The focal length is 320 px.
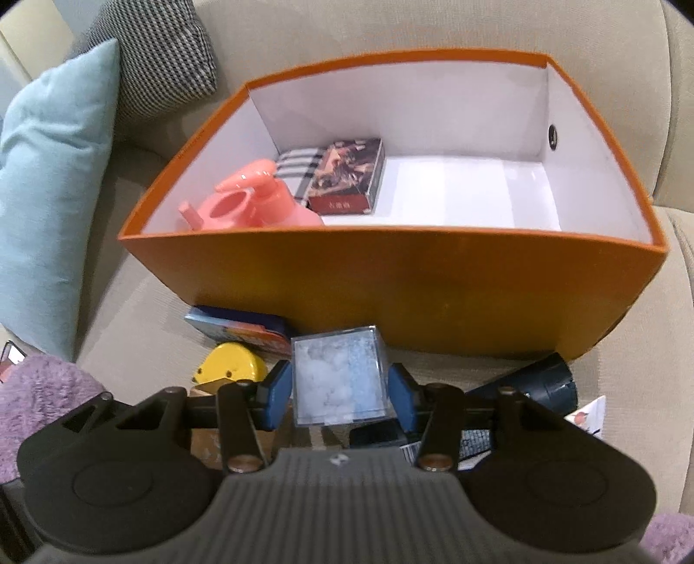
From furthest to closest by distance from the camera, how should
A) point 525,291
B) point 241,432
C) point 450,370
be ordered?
1. point 450,370
2. point 525,291
3. point 241,432

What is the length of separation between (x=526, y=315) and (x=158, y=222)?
247mm

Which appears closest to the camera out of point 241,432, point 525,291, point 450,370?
point 241,432

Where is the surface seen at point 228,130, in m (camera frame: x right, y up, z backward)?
(-0.117, 0.158, -0.259)

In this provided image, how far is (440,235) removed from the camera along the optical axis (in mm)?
109

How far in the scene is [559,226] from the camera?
218 millimetres

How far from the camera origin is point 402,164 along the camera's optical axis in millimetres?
293

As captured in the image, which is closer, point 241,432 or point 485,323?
point 241,432

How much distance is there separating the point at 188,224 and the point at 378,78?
0.203 metres

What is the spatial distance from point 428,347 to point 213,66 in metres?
0.388

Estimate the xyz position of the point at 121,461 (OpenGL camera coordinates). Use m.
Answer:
(-0.049, -0.035, -0.049)

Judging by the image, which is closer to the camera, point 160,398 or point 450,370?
point 160,398

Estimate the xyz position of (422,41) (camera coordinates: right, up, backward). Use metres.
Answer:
(0.068, 0.244, -0.230)

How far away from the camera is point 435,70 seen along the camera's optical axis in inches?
8.47

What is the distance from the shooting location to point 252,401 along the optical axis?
91mm

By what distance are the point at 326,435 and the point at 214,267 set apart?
0.121 meters

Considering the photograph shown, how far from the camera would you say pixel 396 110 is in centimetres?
25.9

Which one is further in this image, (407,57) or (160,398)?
(407,57)

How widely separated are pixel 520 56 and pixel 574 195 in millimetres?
126

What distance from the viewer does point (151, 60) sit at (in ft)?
0.803

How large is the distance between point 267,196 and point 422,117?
0.167m

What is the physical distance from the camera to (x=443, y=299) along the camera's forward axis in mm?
144

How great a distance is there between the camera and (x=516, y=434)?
6.3 cm
